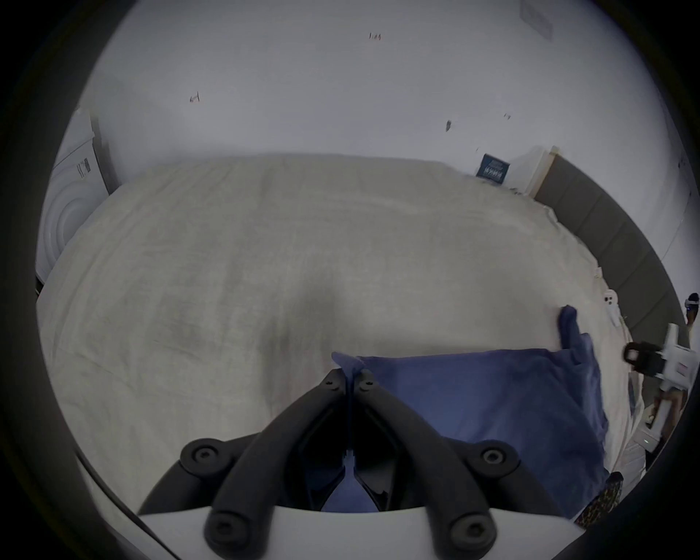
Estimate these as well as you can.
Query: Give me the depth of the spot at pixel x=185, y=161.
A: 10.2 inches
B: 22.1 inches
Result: B
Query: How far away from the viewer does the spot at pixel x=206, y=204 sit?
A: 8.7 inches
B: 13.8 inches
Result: B
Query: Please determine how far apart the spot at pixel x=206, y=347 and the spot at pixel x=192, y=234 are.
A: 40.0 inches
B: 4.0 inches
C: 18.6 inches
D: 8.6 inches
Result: D
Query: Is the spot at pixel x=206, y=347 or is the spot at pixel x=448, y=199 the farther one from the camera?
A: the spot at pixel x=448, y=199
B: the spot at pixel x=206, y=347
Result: A
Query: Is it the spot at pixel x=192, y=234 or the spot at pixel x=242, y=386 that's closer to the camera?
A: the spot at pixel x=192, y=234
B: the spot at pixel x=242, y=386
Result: B
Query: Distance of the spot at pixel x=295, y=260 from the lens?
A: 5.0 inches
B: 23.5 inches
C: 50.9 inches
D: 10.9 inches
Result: D
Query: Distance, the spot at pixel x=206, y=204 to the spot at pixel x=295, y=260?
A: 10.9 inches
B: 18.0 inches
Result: A
